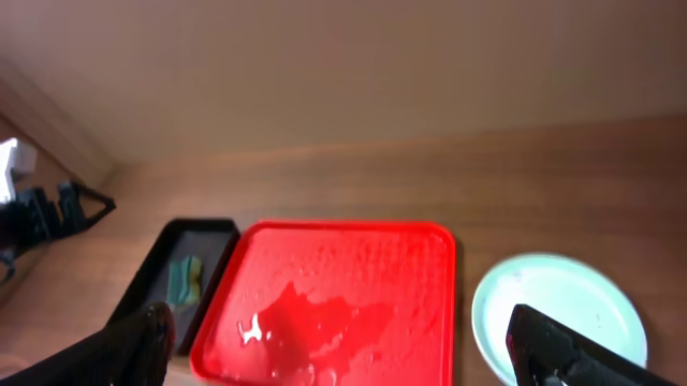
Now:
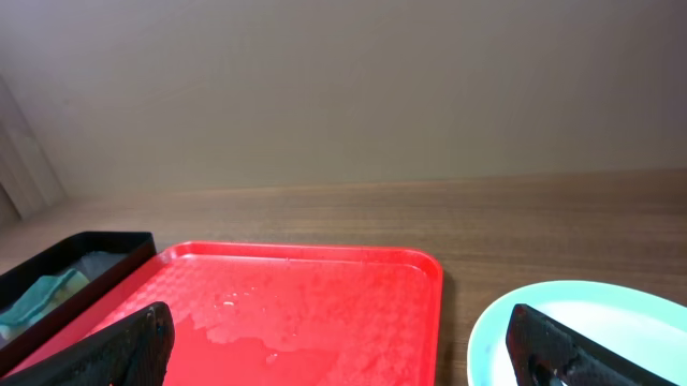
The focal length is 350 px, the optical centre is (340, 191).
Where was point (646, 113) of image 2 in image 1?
[624, 76]
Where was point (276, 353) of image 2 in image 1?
[356, 308]
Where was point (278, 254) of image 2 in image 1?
[333, 228]
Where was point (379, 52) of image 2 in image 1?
[391, 38]
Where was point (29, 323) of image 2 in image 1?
[186, 302]
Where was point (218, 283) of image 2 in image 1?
[297, 256]
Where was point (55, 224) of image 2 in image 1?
[130, 198]
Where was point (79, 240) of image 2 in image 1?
[173, 225]
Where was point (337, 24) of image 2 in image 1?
[349, 16]
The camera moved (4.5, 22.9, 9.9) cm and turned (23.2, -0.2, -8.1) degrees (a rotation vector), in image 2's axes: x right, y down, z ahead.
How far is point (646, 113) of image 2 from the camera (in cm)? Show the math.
Match in image 1: (624, 76)
Lens distortion: small
Corrected for the turn = (624, 76) rotated by (-23.2, 0.2, 8.1) degrees = (622, 261)
Disparity in y = 261 − 113 = 148 px
Pixels from centre = 261 − 191 = 70 px
Depth = (focal length × move down − pixels from centre × move ahead) ÷ disparity = (350 × 22.9 − 70 × 9.9) ÷ 148 = (8015 − 693) ÷ 148 = 7322 ÷ 148 = 49.5 cm
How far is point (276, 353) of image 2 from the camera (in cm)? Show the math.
Match in image 1: (356, 308)
Lens distortion: small
Corrected for the turn = (356, 308) rotated by (-23.2, 0.2, 8.1) degrees = (329, 504)
Disparity in y = 504 − 353 = 151 px
Pixels from centre = 504 − 191 = 313 px
Depth = (focal length × move down − pixels from centre × move ahead) ÷ disparity = (350 × 22.9 − 313 × 9.9) ÷ 151 = (8015 − 3098.7) ÷ 151 = 4916.3 ÷ 151 = 32.6 cm
